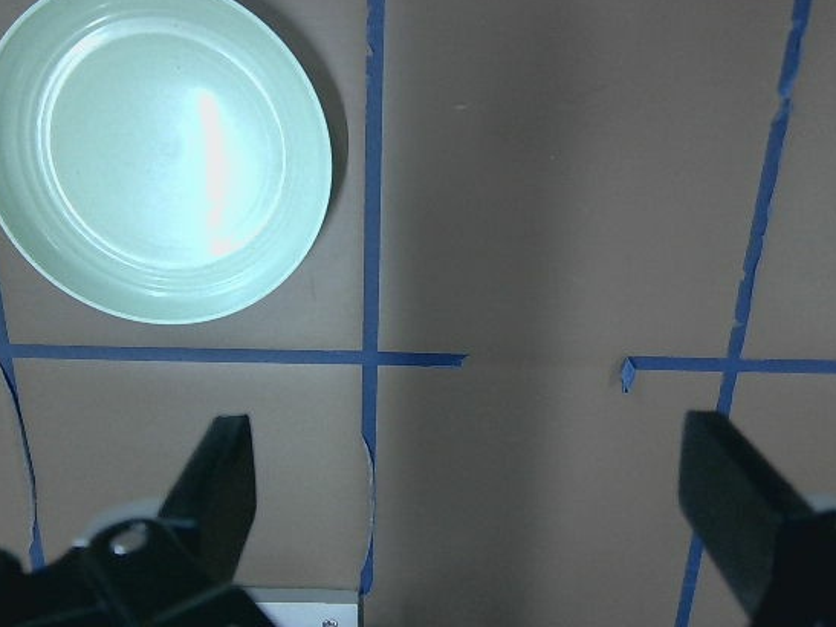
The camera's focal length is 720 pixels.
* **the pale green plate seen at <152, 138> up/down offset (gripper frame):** 53 mm up
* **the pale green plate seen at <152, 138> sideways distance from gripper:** 170 mm to the left
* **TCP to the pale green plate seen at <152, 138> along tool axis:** 270 mm
